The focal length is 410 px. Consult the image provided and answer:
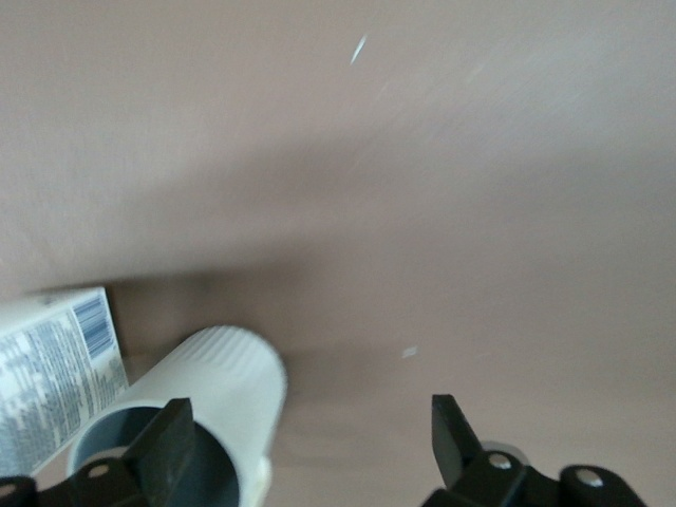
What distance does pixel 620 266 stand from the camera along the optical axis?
0.253 m

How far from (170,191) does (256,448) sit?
15.8 centimetres

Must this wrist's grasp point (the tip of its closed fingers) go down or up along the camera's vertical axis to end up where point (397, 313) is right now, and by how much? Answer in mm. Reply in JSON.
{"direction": "up", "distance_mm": 22}

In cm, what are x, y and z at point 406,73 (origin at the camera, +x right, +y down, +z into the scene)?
(3.8, -10.5, 23.6)

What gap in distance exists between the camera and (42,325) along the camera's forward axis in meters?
0.207

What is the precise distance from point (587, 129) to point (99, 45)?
0.953ft

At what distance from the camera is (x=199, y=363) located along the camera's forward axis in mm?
213

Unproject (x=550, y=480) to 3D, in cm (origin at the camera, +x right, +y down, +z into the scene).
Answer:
(5.4, 5.8, 10.4)

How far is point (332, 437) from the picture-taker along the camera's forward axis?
28.2 centimetres

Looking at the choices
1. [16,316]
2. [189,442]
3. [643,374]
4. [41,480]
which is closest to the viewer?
[189,442]

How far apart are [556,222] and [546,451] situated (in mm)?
159

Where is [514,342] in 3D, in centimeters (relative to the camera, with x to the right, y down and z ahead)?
(11.3, 5.7, 26.5)

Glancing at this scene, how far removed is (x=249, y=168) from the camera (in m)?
0.248

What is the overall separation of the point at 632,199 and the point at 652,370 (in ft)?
0.376

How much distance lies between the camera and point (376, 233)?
0.254 m

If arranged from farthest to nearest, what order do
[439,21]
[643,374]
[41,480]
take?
[41,480], [643,374], [439,21]

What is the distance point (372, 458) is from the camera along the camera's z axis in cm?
28.5

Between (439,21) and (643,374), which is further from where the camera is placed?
(643,374)

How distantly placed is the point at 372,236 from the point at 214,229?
9.8 centimetres

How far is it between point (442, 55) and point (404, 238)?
0.108 meters

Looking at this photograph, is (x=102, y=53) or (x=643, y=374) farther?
(x=643, y=374)

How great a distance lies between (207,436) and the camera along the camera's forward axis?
7.90 inches

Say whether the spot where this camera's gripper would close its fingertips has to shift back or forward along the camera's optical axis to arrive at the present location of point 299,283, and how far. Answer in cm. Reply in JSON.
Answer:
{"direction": "forward", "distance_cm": 9.8}

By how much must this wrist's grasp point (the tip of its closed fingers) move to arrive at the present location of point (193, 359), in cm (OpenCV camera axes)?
(-6.7, -0.4, 5.3)

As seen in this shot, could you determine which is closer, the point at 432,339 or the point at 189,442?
the point at 189,442

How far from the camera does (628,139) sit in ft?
0.781

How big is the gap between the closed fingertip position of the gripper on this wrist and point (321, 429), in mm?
132
